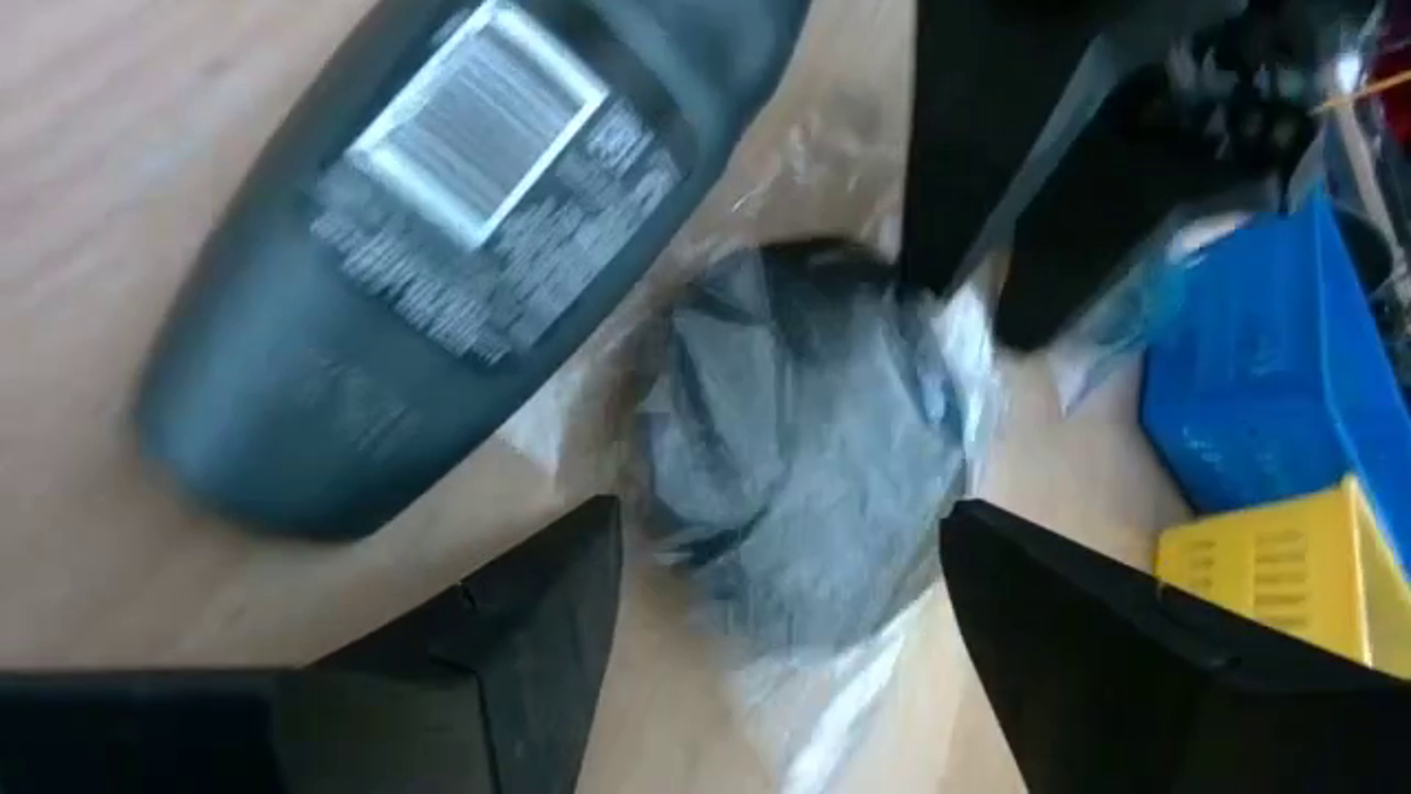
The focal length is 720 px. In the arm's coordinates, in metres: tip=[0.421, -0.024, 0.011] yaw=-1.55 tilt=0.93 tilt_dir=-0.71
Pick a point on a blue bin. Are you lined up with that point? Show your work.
Blue bin: at (1271, 393)
Going straight down, the gripper lands at: (772, 521)
Error right in the image ≈ 0.188 m
Error up in the image ≈ 0.050 m
Image right, in the arm's axes = (cos(yaw), sin(yaw)) = (cos(-1.55), sin(-1.55)) = (0.021, -1.000)
Image up, in the arm's axes = (-sin(yaw), cos(yaw)) = (1.000, 0.021)
Move = error right · image right + error up · image up = 0.188 · (0.021, -1.000) + 0.050 · (1.000, 0.021) = (0.054, -0.187) m
Goal = tip + move = (0.421, -0.024) + (0.054, -0.187) = (0.475, -0.211) m
Length of the move = √(0.054² + (-0.187)²) = 0.195 m
Lined up (within 0.02 m)? 0.195 ≥ 0.02, so no
